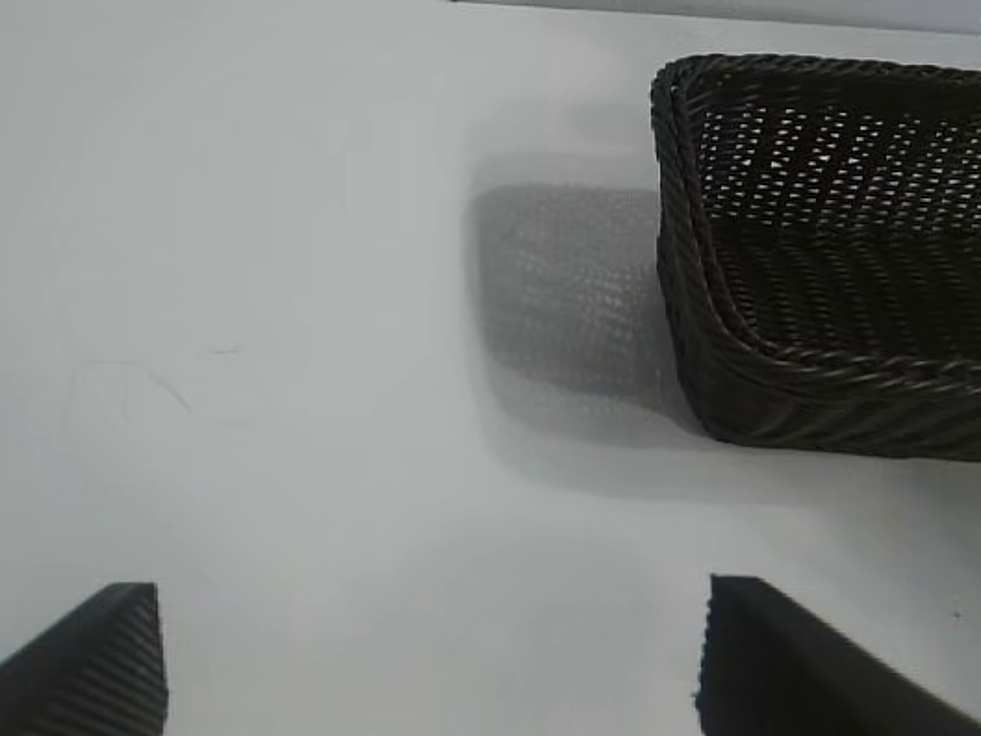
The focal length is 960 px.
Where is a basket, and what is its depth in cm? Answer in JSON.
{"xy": [840, 251], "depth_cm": 52.0}
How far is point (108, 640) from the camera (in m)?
0.10
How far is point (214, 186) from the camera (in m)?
0.53
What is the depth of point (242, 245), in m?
0.50
